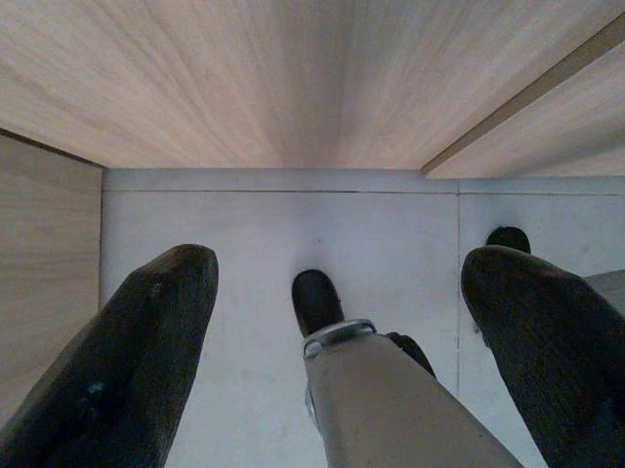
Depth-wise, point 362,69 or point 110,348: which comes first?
Point 110,348 is the nearer one.
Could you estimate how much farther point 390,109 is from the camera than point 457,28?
Roughly 5.0 inches farther from the camera.
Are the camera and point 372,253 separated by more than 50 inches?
No
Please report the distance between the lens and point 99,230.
Roughly 23.4 inches from the viewpoint.
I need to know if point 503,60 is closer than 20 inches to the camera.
Yes
